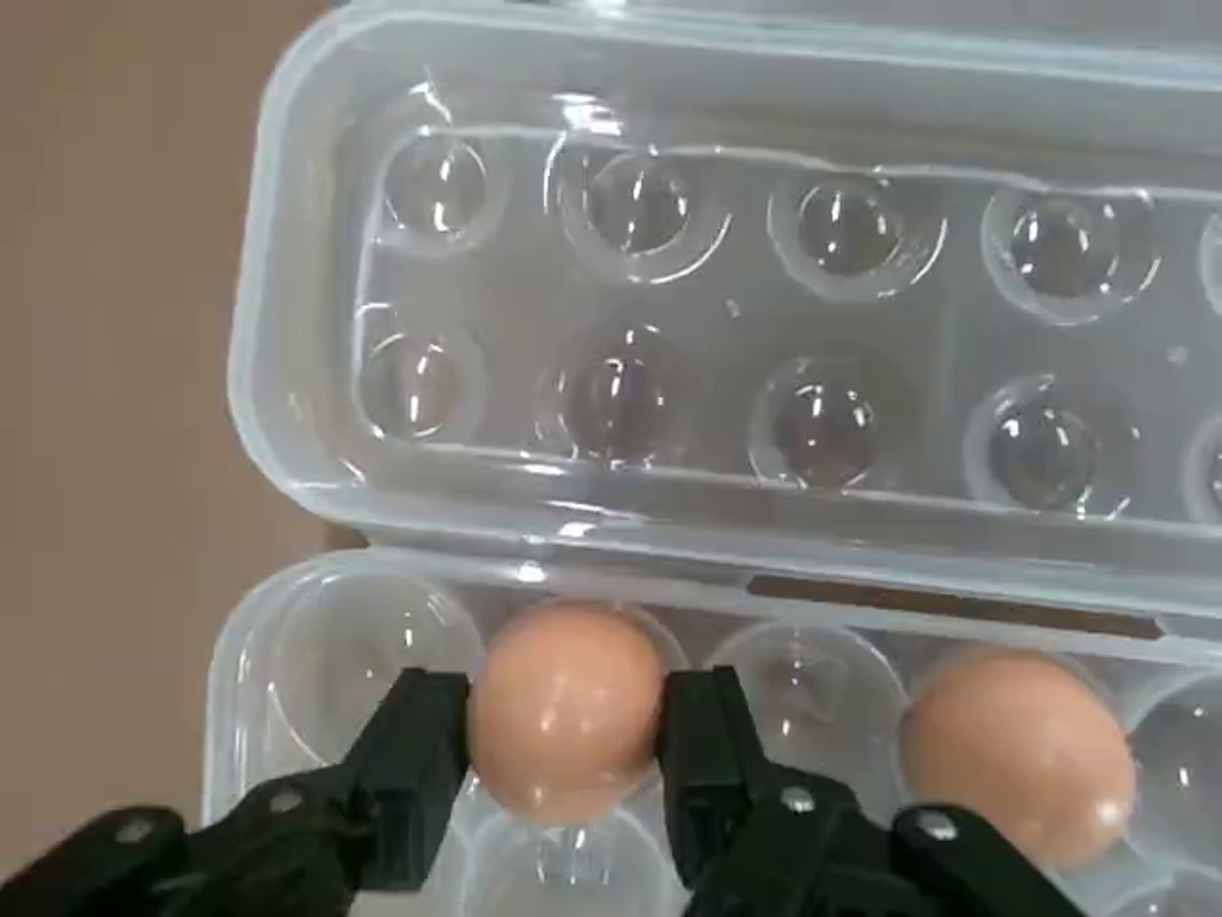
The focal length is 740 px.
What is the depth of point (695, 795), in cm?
10.1
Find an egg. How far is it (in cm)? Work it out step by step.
Pixel: (564, 711)
Endpoints: (567, 604), (567, 822)
Span in pixels = 822 - 604 = 218 px
True span: about 3.7 cm
Depth = focal length * true span / span in pixels = 740 * 3.7 / 218 = 12.6 cm
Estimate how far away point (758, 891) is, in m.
0.08
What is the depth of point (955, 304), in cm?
16.2
